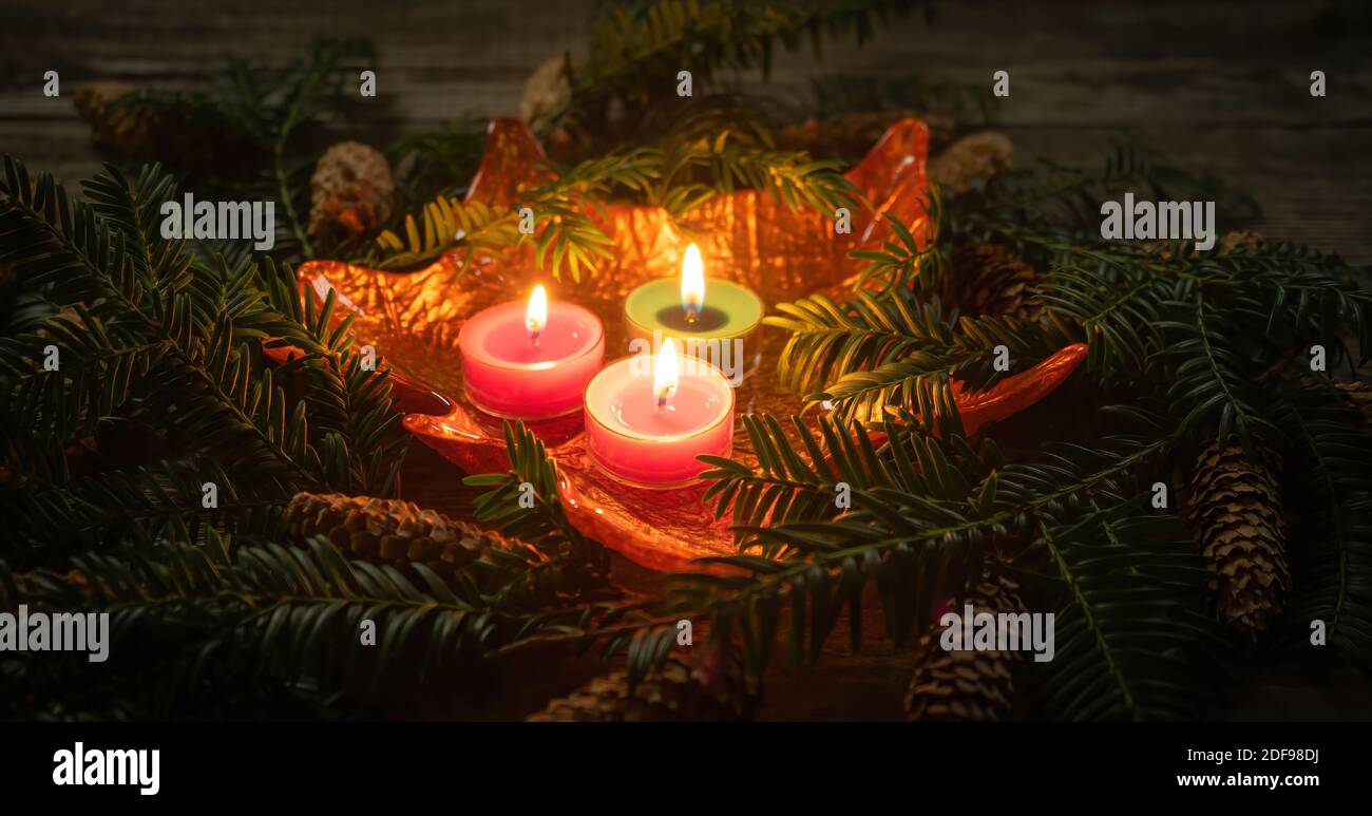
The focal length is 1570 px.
(1) I'd like the distance from the camera to the green tea light candle at (x=691, y=307). (in cm) A rough figure will do.
Solution: The green tea light candle at (x=691, y=307) sits about 46cm away.
(2) Is point (x=171, y=657) in front of point (x=430, y=253), as seen from the camera?
Solution: yes
(3) What distance separates the pink tea light candle at (x=659, y=418) from the camera? (in cm) A rough figure will do.
Solution: 42cm.
(4) From the camera, how far is point (x=194, y=339)? (in cm) A rough figure will do.
Solution: 38cm or so.
(5) The pine cone at (x=389, y=531): more than 70cm from the lens or not?
Solution: no
